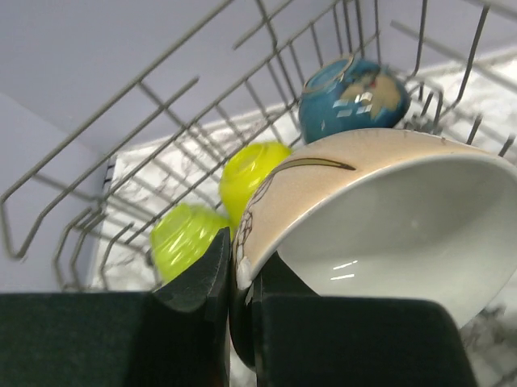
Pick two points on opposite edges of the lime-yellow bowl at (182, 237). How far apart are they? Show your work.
Actual size ≈ 8.4 cm
Edges: (156, 264), (209, 208)
Apparent size = √((209 - 156)² + (264 - 208)²) = 77 px
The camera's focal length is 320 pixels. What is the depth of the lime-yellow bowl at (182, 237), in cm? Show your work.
Distance from the camera = focal length × actual size / apparent size = 320 × 8.4 / 77 = 34.9 cm
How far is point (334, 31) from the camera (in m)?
0.367
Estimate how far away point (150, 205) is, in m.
0.517
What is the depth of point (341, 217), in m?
0.159
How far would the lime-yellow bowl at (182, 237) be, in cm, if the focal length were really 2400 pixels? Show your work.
Distance from the camera = focal length × actual size / apparent size = 2400 × 8.4 / 77 = 261.8 cm
